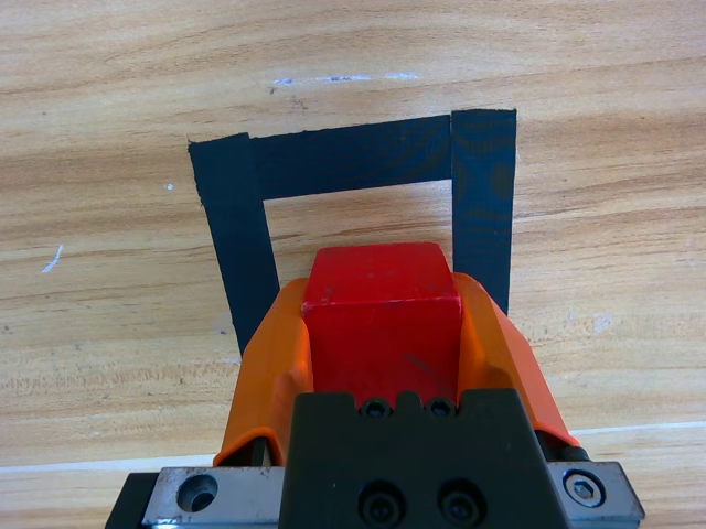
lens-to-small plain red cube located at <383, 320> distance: 0.11 m
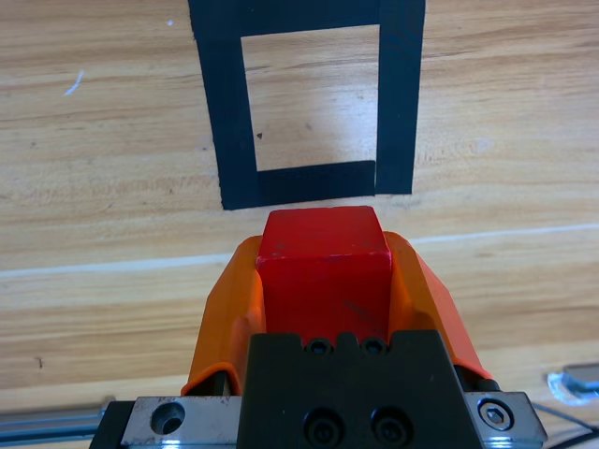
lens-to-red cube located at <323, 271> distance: 0.11 m
